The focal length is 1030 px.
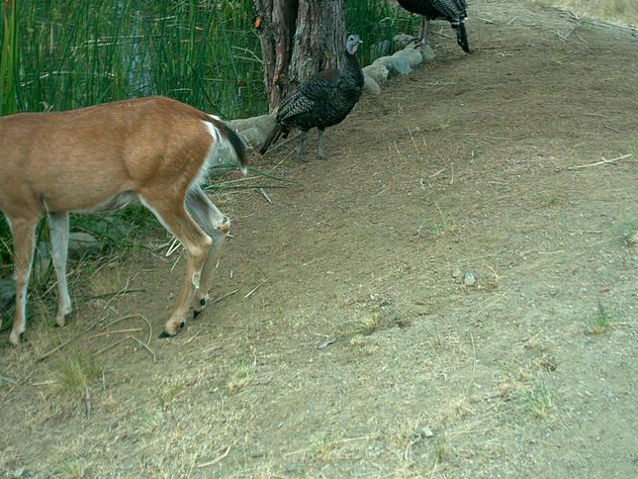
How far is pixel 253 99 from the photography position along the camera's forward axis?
27.0ft

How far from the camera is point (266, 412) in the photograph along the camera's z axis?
4123mm

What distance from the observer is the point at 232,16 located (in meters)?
8.78

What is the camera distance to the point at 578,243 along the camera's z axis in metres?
4.86

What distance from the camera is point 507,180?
18.8 ft

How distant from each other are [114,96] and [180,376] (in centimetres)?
245

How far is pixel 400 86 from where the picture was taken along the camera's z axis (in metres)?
7.83

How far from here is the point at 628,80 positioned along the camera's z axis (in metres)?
7.46

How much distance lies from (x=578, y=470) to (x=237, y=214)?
125 inches

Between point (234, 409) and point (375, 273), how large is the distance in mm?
1140

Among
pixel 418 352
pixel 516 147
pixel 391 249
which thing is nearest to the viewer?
pixel 418 352

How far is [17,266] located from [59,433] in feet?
3.44

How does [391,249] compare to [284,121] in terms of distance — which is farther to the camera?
[284,121]

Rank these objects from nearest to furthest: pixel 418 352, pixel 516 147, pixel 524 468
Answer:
pixel 524 468
pixel 418 352
pixel 516 147

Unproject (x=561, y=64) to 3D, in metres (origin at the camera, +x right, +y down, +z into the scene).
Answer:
(1.85, -1.33, 7.92)

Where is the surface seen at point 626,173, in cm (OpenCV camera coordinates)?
(166, -36, 561)

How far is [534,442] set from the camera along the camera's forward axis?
3.62 metres

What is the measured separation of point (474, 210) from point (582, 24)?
4614 mm

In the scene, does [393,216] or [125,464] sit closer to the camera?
[125,464]

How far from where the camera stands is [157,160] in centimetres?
480

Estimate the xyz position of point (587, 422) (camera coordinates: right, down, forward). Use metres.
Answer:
(0.95, 0.64, 3.68)

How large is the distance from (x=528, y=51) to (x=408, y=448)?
17.6 ft

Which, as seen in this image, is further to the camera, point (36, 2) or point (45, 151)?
point (36, 2)
